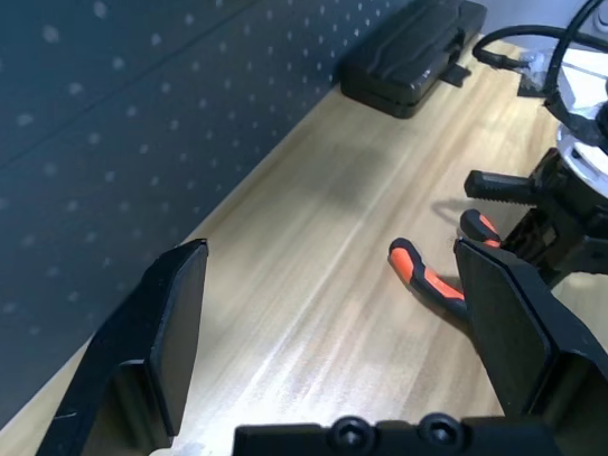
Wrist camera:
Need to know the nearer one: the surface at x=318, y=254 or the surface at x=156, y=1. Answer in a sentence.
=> Between the surface at x=318, y=254 and the surface at x=156, y=1, the lens is nearest to the surface at x=156, y=1.
